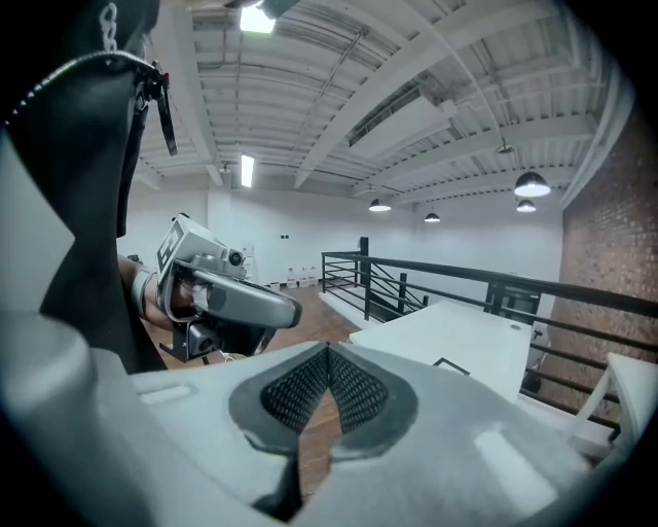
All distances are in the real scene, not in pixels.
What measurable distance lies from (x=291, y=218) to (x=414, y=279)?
458.7 cm

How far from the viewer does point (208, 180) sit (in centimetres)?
289.9

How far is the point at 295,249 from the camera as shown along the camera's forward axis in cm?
404.8

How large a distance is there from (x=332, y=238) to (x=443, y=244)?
407.1 centimetres

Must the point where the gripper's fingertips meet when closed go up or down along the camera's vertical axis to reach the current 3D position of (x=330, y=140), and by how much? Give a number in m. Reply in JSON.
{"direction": "up", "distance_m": 1.916}

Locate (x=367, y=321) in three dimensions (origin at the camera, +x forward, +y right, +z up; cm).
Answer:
(205.5, 51.2, -80.1)

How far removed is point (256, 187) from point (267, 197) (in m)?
0.372

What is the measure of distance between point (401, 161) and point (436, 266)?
2.912m

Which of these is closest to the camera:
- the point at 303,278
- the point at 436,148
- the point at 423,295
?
the point at 436,148

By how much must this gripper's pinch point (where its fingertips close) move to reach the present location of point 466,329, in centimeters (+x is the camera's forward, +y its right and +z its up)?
(45.8, 64.9, -25.9)

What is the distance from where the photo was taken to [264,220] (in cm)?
367.9

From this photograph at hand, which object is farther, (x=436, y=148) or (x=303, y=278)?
(x=303, y=278)

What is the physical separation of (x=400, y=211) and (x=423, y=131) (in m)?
4.193

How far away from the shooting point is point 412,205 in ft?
18.680

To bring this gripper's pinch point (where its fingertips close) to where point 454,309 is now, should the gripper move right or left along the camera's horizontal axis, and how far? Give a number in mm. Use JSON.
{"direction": "right", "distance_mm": 769}

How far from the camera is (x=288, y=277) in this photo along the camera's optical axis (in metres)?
3.991

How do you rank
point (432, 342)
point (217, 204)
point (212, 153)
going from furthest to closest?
point (217, 204), point (212, 153), point (432, 342)

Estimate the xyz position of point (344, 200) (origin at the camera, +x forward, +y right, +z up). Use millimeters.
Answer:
(4495, 431, 1935)

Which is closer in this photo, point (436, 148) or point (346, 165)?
point (436, 148)

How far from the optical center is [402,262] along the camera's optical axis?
4.759 feet

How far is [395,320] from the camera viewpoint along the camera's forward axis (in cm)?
73.6

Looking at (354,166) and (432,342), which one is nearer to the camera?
(432,342)

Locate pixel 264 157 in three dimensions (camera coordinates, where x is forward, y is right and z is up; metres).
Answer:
(2.675, -1.347, 2.168)

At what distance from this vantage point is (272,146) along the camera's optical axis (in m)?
2.331

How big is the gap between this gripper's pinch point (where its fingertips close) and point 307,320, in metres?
2.437

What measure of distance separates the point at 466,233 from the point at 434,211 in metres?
1.473

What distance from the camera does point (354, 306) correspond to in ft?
7.614
